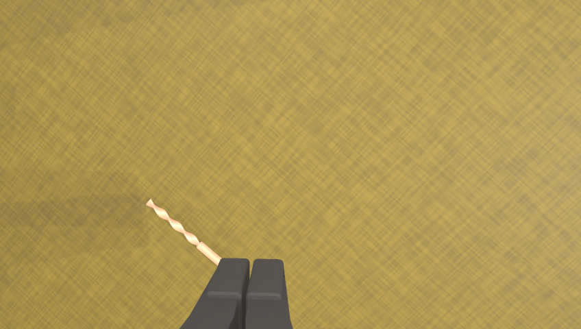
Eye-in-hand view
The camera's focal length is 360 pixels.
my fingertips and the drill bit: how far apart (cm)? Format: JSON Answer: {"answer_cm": 9.2}
